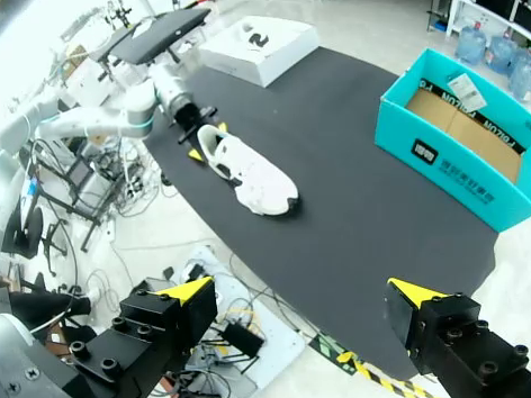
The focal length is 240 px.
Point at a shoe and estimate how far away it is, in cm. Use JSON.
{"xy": [267, 191], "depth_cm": 48.2}
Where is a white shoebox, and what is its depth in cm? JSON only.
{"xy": [259, 46], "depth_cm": 77.8}
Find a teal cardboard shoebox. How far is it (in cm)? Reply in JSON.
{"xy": [449, 124], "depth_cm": 55.1}
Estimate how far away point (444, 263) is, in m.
0.431
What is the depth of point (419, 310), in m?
0.078
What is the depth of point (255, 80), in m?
0.700
